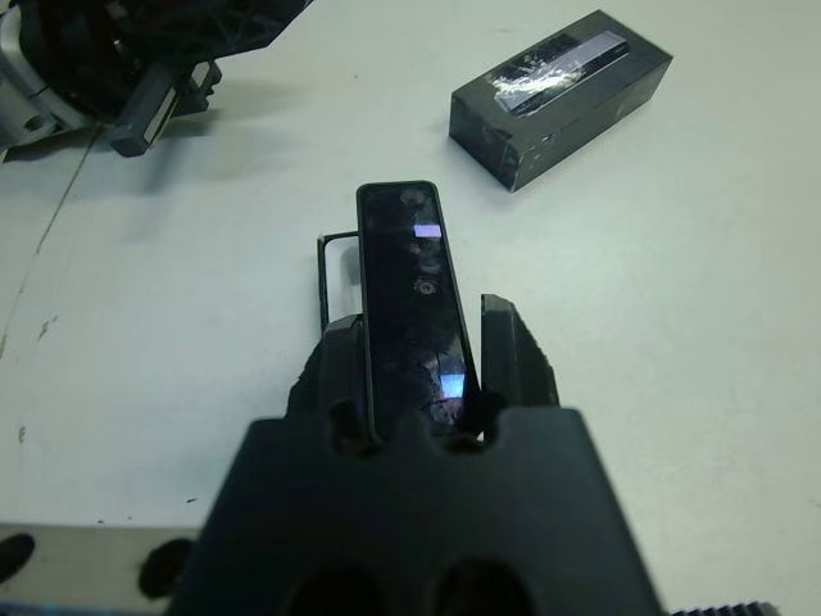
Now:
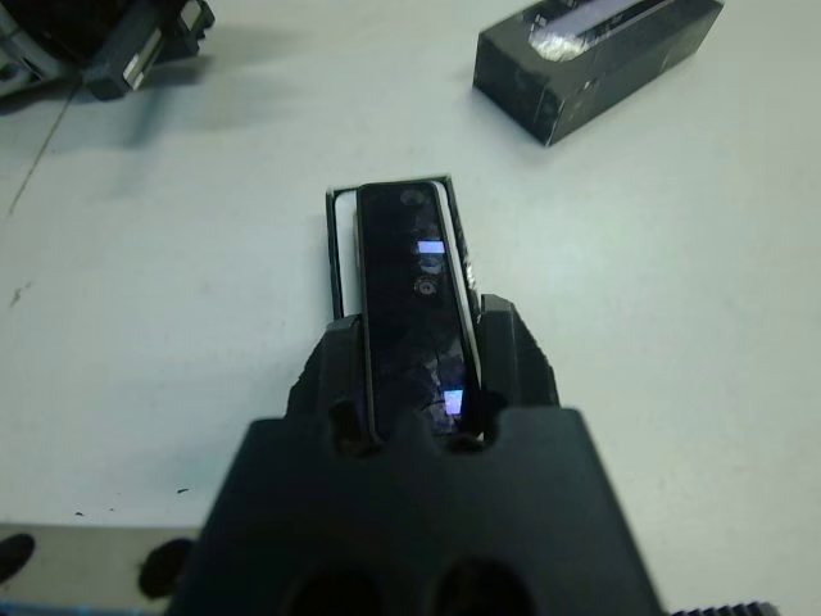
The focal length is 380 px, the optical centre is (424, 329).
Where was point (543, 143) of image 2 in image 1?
[509, 188]
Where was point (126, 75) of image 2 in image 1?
[146, 135]
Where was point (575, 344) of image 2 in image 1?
hidden
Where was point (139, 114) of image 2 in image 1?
[153, 163]
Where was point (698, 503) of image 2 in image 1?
[642, 509]
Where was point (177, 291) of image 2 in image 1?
[187, 323]
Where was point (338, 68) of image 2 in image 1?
[329, 121]
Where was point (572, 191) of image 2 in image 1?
[536, 231]
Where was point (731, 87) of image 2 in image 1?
[684, 131]
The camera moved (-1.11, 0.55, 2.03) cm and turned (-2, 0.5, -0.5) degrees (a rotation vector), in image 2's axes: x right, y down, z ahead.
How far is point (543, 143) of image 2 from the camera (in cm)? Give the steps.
Match in image 1: (509, 188)
Lens distortion: small
Corrected for the turn = (509, 188) rotated by (2, -0.5, 0.5) degrees = (508, 174)
Disparity in x = 508 - 543 = -35 px
Pixels from centre = 508 - 424 = 84 px
Depth = (focal length * move right - pixels from centre * move ahead) / disparity = (380 * (-1.11) - 84 * 2.03) / (-35) = (-421.8 - 170.52) / (-35) = -592.32 / (-35) = 16.9 cm
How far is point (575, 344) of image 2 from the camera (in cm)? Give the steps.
Match in image 1: hidden, so can't triangulate
Depth by eye ~ 14.6 cm
